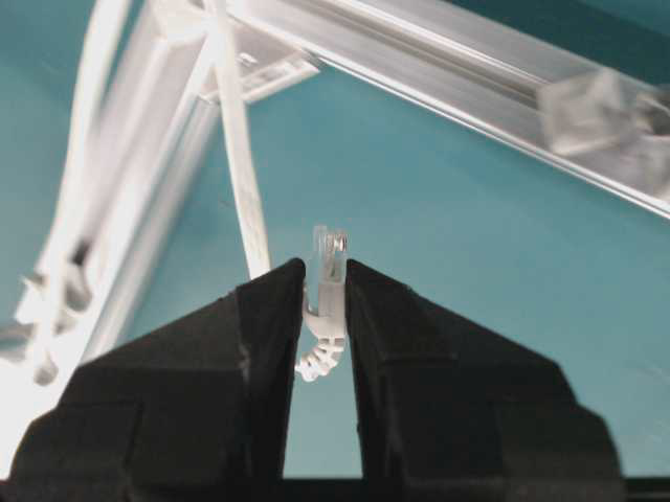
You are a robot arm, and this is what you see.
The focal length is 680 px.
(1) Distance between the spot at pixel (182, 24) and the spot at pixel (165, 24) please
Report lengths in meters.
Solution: Approx. 0.007 m.
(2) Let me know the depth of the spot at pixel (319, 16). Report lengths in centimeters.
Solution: Approx. 22.3 cm.
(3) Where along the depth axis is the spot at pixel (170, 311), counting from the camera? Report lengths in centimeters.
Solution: Approx. 27.4 cm.
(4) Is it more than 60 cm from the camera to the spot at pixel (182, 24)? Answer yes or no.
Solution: No.
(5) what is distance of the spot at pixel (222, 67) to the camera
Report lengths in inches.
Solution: Approx. 9.6 in.
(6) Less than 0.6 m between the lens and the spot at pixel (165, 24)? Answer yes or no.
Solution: Yes.
